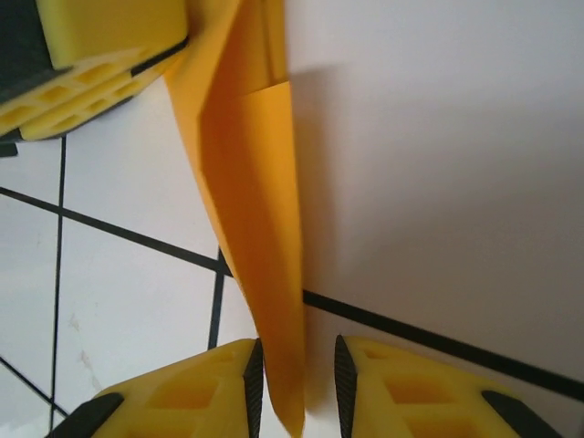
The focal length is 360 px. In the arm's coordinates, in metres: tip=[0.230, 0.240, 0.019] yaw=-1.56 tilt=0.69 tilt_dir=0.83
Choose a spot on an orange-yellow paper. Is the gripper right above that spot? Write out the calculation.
Orange-yellow paper: pixel (228, 86)
Going straight down, the gripper lands at: (318, 343)
Error right in the image ≈ -0.020 m
Error up in the image ≈ 0.072 m
Image right, in the arm's axes = (cos(yaw), sin(yaw)) = (cos(-1.56), sin(-1.56)) = (0.011, -1.000)
Image up, in the arm's axes = (-sin(yaw), cos(yaw)) = (1.000, 0.011)
Move = error right × image right + error up × image up = -0.020 × (0.011, -1.000) + 0.072 × (1.000, 0.011) = (0.072, 0.021) m
Target = tip + move = (0.230, 0.240) + (0.072, 0.021) = (0.302, 0.261) m
Distance to move = √(0.072² + 0.021²) = 0.075 m
Lined up (within 0.02 m)? 0.075 ≥ 0.02, so no
